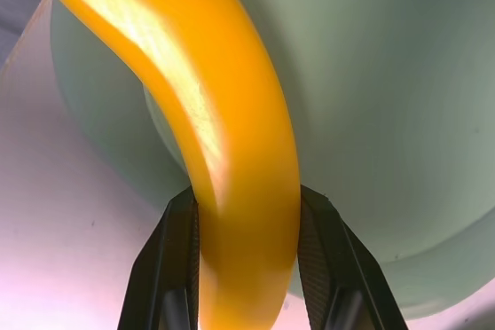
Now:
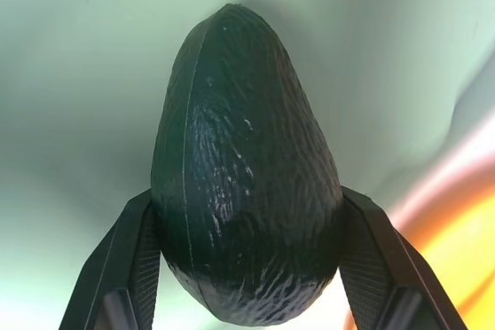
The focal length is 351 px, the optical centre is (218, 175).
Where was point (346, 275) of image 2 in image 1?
on the gripper
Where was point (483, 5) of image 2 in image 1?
out of view
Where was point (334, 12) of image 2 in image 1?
out of view
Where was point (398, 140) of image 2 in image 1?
out of view
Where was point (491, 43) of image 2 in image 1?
out of view
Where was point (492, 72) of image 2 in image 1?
out of view
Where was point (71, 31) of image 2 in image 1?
out of view
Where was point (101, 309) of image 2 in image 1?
on the gripper
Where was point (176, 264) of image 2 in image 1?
on the gripper
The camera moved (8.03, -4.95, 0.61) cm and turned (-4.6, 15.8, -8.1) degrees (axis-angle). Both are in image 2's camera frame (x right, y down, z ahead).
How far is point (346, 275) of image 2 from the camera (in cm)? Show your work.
Same point in image 1: it moves with the camera, so can't triangulate
Estimated depth ≈ 11.2 cm
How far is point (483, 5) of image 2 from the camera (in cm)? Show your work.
Same point in image 1: out of view, so can't triangulate
Estimated depth ≈ 13.4 cm
